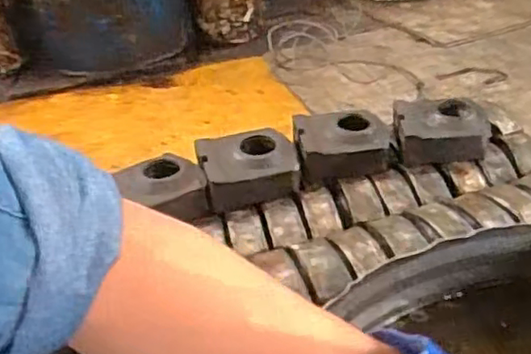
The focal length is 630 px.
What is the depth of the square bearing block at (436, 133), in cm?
134.5
